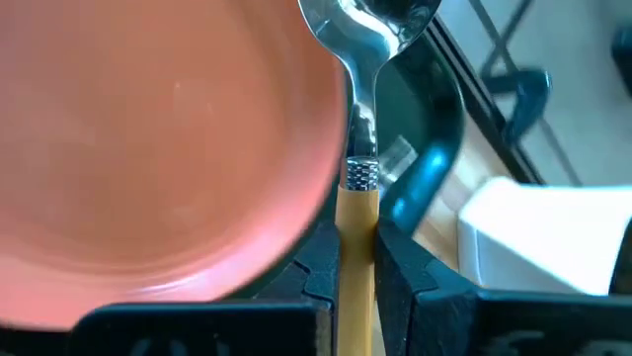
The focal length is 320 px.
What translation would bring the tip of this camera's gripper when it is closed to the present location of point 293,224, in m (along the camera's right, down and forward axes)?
(-0.029, 0.012, 0.106)

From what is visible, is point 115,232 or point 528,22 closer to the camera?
point 115,232

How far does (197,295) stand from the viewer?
0.187m

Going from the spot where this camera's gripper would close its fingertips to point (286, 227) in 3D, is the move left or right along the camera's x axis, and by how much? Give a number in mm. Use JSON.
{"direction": "left", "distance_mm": 34}

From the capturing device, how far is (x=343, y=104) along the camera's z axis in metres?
0.224

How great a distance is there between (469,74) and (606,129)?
276.7 centimetres

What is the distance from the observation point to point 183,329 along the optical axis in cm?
3.5

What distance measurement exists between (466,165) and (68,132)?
35.2 cm

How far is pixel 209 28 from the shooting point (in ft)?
0.683

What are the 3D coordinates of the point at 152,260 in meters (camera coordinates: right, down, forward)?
(-0.103, 0.049, 0.193)

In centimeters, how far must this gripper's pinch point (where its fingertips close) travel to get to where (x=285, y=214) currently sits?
11.6

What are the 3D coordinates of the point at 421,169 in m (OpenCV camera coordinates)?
(0.095, -0.009, 0.308)

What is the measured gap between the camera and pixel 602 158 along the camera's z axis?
7.525 ft

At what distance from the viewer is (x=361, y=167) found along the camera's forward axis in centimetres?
9.6

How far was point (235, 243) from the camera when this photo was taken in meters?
0.211

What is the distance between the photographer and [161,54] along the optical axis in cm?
19.7

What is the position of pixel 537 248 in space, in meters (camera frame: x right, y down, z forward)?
(0.184, 0.059, 0.271)

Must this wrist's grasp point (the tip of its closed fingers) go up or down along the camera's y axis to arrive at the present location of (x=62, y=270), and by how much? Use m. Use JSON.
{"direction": "down", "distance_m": 0.030}

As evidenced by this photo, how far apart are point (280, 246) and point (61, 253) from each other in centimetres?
12.0

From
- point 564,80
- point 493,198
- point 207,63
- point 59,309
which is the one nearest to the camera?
point 59,309

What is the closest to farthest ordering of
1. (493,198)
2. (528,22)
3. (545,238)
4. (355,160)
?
1. (355,160)
2. (545,238)
3. (493,198)
4. (528,22)

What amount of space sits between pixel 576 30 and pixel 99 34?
2695mm

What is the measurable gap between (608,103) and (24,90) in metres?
3.134

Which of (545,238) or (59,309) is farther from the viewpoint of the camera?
(545,238)

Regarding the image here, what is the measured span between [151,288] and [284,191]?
100mm

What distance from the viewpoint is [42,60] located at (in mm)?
170

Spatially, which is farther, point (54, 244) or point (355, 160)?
point (54, 244)
